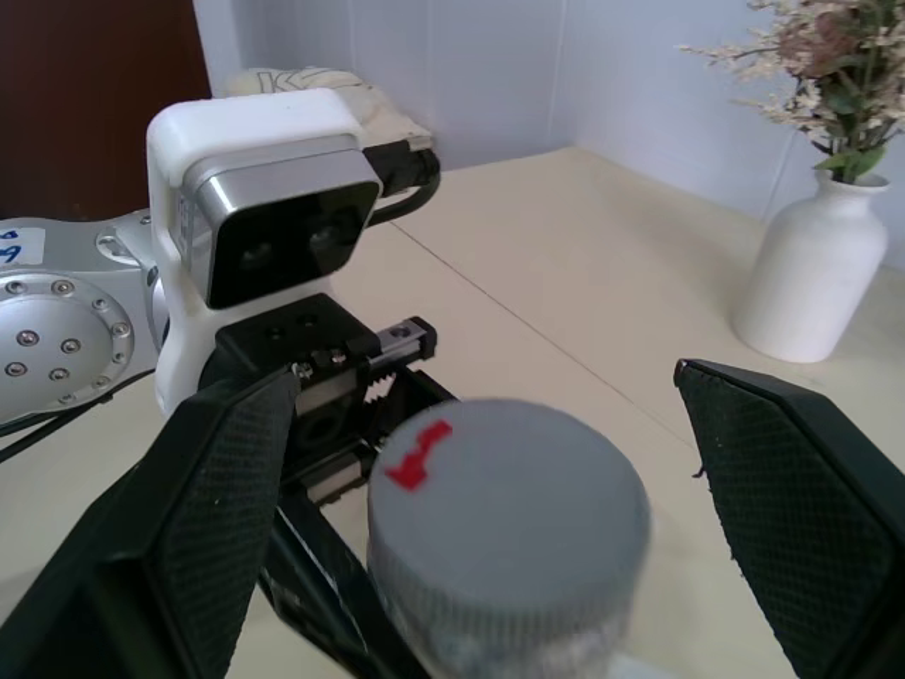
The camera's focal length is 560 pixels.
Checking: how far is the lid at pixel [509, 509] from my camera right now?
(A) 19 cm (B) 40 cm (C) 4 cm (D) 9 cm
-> D
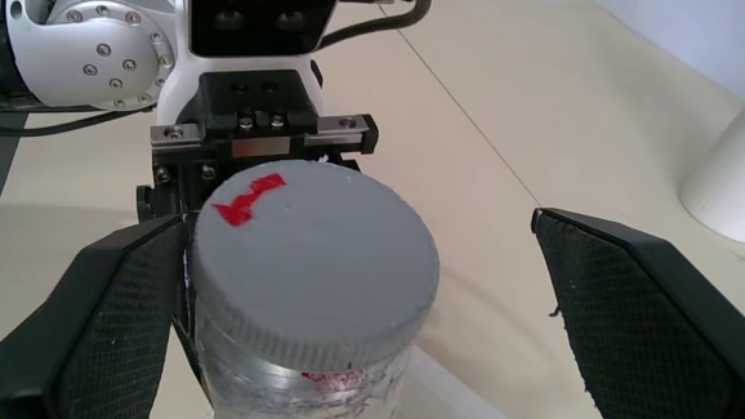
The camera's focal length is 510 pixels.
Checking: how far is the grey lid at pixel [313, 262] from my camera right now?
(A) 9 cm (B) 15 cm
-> A
